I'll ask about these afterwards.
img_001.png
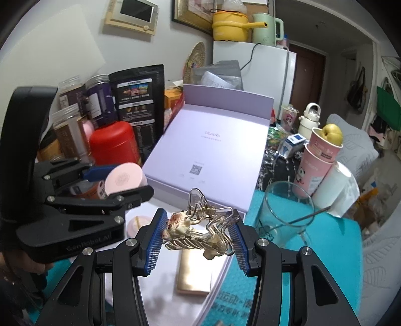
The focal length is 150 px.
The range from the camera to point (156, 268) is 20cm.
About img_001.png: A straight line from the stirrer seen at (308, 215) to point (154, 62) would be 70cm long.
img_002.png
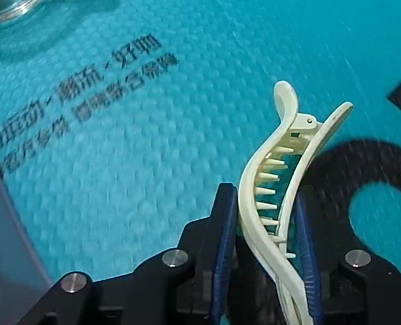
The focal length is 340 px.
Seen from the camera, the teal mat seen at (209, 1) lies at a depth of 20cm.
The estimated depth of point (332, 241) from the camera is 9cm.
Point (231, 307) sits 12cm from the camera.
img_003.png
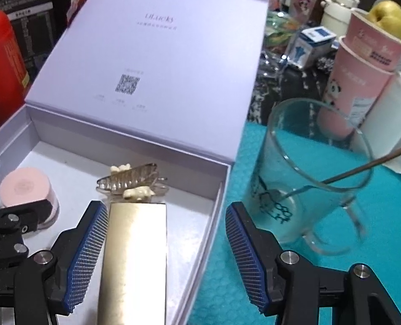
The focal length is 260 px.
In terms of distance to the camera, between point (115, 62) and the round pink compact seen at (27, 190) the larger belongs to point (115, 62).
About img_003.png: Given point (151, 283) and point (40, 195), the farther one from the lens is point (40, 195).
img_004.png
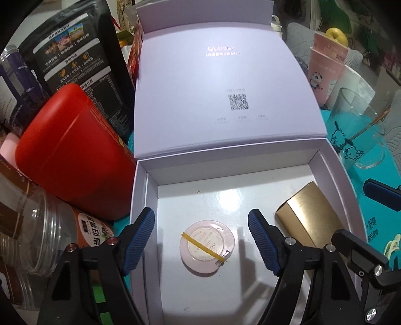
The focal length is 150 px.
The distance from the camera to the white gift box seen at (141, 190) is 14cm.
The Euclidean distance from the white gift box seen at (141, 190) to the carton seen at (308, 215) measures 16cm.
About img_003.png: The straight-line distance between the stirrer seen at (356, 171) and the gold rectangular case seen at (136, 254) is 16cm.
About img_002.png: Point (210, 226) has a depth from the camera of 10cm.
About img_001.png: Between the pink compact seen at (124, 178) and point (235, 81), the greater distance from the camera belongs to point (235, 81).
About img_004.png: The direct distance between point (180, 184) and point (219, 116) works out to 9cm.
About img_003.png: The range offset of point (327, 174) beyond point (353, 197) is 5cm.
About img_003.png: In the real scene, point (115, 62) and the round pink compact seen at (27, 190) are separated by 15cm, point to point.
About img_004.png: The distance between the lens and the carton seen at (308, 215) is 11cm.
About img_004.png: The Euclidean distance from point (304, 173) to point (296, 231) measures 9cm.
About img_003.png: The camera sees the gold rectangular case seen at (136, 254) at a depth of 17cm.
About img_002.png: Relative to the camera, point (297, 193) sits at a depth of 11cm.
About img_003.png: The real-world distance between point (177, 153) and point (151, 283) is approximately 11cm.
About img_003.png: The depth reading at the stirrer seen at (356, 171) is 16cm.
